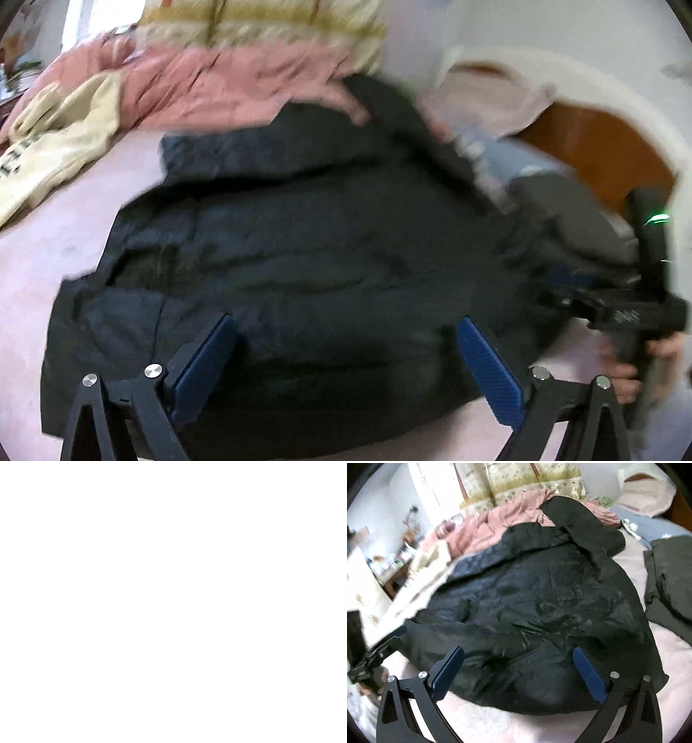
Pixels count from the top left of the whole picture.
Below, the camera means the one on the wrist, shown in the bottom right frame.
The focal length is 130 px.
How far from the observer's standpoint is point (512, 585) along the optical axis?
0.869 ft

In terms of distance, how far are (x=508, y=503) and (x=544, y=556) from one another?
1.876ft

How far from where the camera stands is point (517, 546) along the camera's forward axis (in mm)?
399

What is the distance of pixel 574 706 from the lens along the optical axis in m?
0.096

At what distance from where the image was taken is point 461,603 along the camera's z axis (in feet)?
0.868

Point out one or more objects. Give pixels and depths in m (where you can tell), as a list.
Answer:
- pale pink sheet (480, 724)
- pink quilt (498, 521): 0.632 m

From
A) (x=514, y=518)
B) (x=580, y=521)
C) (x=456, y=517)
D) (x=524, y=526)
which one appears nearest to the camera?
(x=580, y=521)

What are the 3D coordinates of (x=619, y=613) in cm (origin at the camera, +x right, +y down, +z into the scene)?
(12.0, 0.6, 12.3)

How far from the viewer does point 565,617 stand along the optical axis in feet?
0.530

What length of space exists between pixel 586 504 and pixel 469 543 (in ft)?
2.205

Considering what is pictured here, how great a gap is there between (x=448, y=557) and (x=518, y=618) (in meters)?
0.694

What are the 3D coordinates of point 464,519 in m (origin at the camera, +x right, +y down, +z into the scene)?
(-0.437, -0.709, 0.821)

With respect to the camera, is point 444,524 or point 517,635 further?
point 444,524

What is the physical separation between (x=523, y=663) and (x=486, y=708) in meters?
0.081

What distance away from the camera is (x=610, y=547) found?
25.0 centimetres

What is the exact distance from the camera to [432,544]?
2.134 feet

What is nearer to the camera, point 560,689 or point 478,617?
point 560,689

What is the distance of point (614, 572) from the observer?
18.1 centimetres
